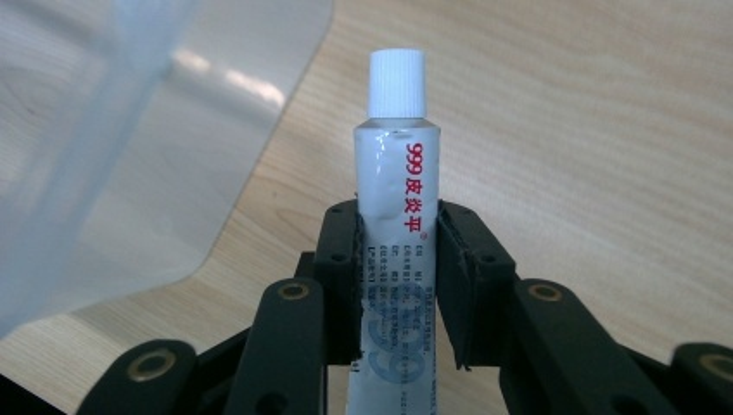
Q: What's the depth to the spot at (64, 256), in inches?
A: 7.3 inches
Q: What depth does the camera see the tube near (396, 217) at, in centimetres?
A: 9.2 centimetres
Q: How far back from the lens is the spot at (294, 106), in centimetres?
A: 18.2 centimetres
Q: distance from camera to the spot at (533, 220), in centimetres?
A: 16.9 centimetres
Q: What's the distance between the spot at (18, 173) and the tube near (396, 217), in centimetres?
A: 21.1 centimetres
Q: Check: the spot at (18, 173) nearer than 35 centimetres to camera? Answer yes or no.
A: yes
